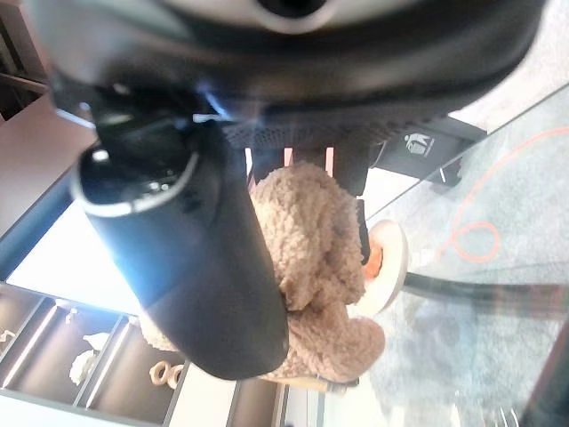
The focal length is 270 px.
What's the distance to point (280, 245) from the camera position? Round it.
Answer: 8 centimetres
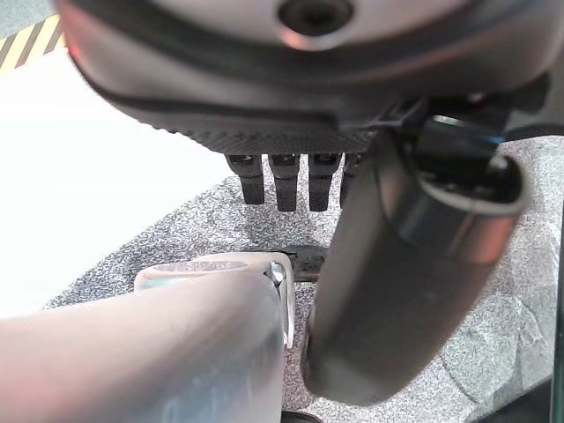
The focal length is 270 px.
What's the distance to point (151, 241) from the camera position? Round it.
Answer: 47 centimetres
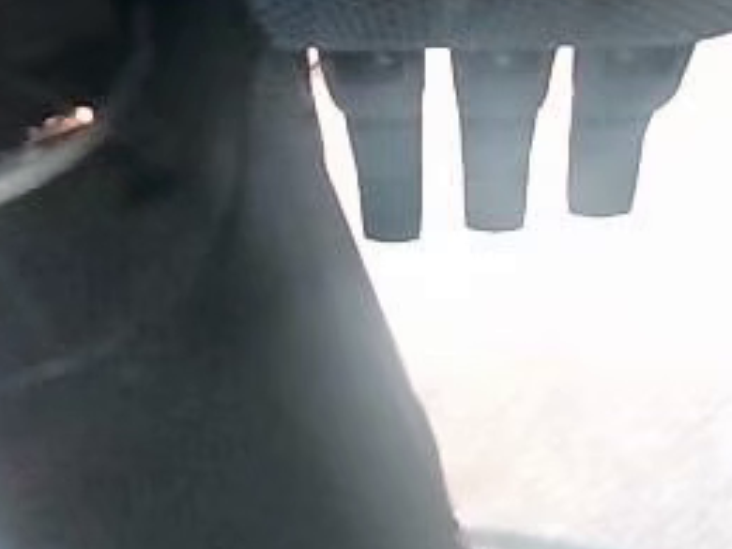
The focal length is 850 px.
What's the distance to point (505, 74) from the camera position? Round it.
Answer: 10 centimetres
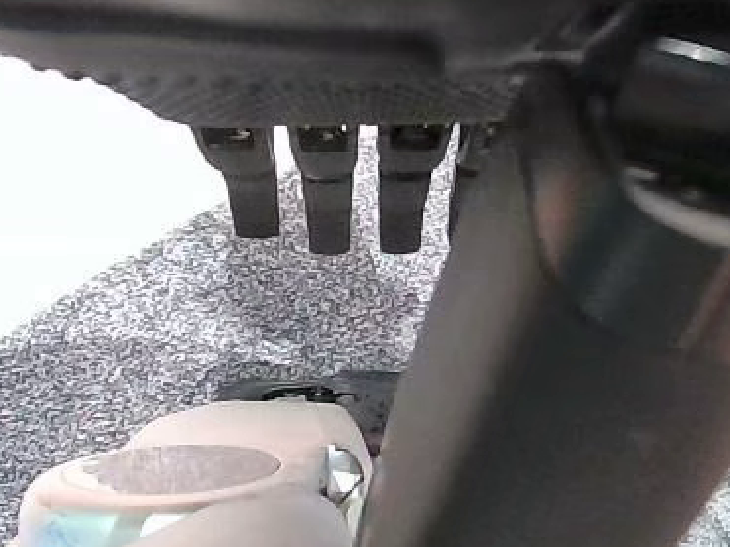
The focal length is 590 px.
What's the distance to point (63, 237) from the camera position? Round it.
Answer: 46 centimetres
